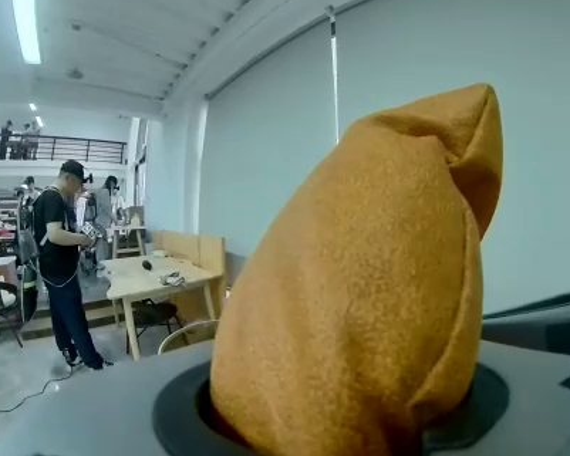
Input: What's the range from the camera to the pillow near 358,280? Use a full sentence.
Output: In this image, the depth of the pillow near 358,280 is roughly 0.06m.
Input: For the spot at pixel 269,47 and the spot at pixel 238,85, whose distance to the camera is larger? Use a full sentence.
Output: Of the spot at pixel 269,47 and the spot at pixel 238,85, the more remote from the camera is the spot at pixel 238,85.
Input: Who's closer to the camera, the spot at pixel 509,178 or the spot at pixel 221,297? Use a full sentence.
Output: Comparing the spot at pixel 509,178 and the spot at pixel 221,297, the smaller distance from the camera belongs to the spot at pixel 509,178.
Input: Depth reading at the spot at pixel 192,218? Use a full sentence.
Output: The spot at pixel 192,218 lies at roughly 2.28m from the camera.
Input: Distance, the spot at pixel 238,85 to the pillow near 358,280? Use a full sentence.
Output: The straight-line distance between the spot at pixel 238,85 and the pillow near 358,280 is 2.32m.
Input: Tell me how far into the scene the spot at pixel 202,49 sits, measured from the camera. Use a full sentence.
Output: The estimated depth of the spot at pixel 202,49 from the camera is 1.84m.
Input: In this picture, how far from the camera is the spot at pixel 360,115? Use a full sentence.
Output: The spot at pixel 360,115 appears at a camera distance of 1.04m.
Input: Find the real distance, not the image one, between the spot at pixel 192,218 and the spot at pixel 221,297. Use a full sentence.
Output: The actual distance between the spot at pixel 192,218 and the spot at pixel 221,297 is close to 1.01m.
